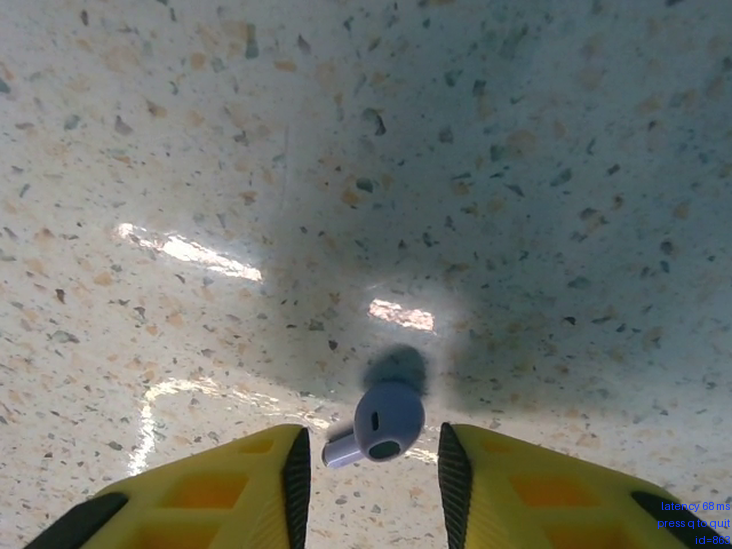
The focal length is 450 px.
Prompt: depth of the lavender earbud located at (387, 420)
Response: 8.8 cm

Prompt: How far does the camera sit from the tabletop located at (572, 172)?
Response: 7.1 cm

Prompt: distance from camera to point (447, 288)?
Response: 8.5 cm

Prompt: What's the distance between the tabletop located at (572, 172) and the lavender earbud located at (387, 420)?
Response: 5.6 cm

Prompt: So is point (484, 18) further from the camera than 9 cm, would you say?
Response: no

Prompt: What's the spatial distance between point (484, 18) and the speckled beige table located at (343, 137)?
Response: 2.7 cm

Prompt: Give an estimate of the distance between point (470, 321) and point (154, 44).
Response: 7.2 cm

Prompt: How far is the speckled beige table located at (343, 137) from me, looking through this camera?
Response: 7.3 cm

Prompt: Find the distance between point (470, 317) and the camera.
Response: 8.7 cm

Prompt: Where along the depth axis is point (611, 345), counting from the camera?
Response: 8.7 cm

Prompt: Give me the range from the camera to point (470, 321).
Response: 8.8 cm

